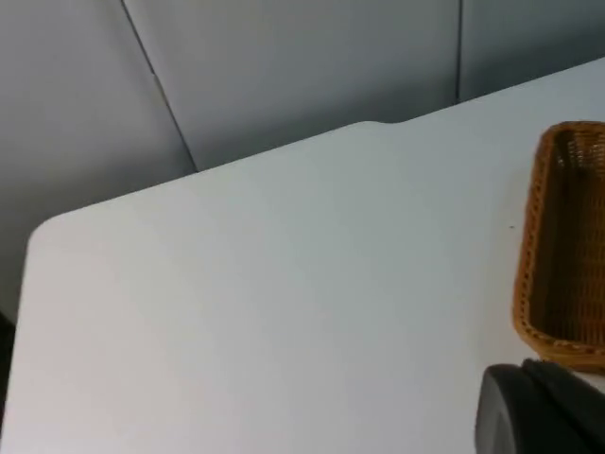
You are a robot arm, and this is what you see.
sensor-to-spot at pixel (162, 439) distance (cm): 55.1
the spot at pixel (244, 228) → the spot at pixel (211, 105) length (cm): 18.9
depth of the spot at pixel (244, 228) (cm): 71.4
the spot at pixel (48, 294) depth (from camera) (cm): 69.6
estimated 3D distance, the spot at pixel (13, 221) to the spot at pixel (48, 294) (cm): 20.5
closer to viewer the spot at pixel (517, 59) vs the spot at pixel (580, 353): spot at pixel (580, 353)
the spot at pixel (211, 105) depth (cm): 78.5
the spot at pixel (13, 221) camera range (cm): 84.1
